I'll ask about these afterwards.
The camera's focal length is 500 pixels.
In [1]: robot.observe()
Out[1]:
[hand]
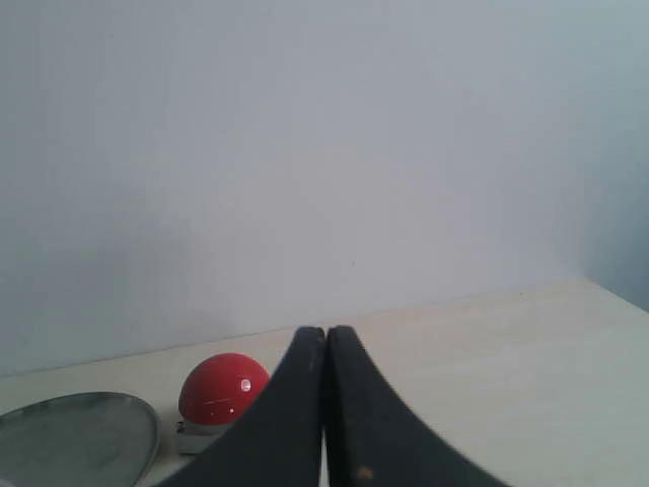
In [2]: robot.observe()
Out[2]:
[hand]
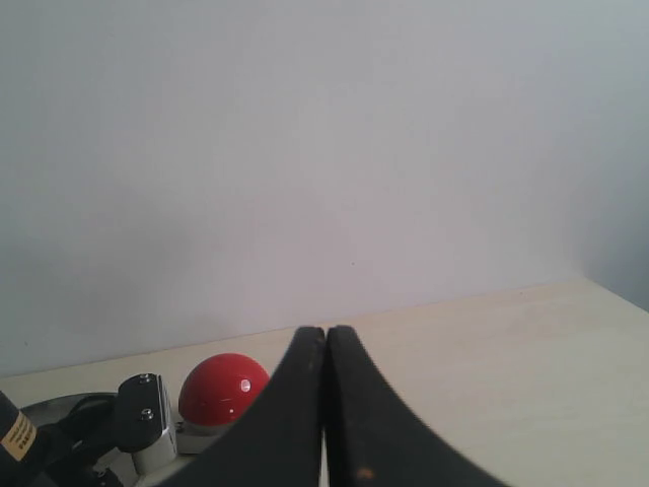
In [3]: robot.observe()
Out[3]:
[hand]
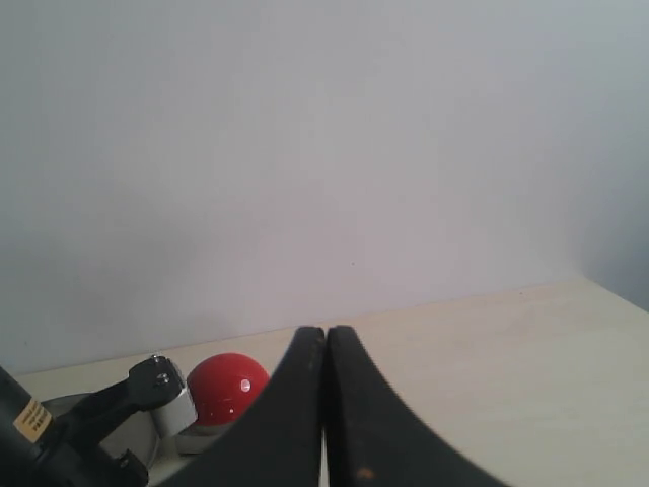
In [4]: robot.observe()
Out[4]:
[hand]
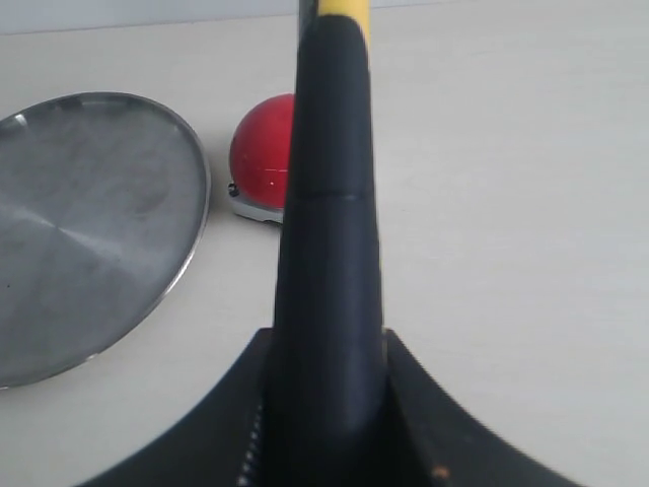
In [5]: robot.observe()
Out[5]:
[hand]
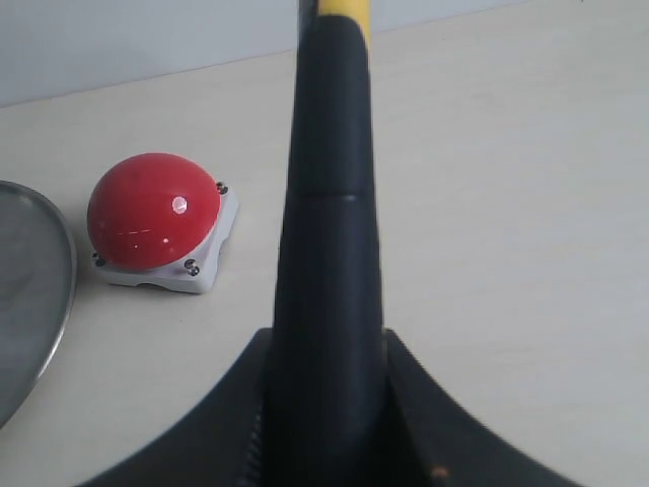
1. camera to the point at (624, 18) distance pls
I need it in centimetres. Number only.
45.5
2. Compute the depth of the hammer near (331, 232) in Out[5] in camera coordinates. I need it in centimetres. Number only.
9.1
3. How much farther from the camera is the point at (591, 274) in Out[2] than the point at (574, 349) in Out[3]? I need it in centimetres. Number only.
16.0
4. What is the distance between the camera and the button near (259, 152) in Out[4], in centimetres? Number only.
32.9
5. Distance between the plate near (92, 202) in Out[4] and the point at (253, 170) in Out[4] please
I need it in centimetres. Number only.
16.2
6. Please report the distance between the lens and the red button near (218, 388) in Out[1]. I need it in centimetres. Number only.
47.3
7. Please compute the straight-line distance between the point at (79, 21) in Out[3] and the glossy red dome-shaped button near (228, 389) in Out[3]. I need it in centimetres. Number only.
42.1
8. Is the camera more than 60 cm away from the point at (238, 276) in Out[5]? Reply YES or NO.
NO
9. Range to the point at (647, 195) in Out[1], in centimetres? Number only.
68.3
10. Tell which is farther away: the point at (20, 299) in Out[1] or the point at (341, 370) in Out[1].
point at (20, 299) in Out[1]
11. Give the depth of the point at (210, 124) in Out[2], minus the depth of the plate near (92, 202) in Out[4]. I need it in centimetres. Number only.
18.8
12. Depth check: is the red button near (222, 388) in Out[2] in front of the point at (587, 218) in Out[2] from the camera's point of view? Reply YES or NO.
YES
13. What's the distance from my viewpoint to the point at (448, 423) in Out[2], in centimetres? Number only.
46.6
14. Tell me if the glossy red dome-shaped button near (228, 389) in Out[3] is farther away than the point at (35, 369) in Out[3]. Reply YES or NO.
NO
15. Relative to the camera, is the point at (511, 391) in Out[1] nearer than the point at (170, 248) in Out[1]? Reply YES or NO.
YES
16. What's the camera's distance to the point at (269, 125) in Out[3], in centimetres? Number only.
60.6
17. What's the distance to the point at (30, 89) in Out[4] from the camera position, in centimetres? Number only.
50.2
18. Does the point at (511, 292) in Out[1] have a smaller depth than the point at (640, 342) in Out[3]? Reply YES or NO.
NO
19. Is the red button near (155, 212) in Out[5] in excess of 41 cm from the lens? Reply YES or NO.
NO
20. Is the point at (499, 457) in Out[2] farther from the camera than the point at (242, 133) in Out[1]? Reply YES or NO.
NO
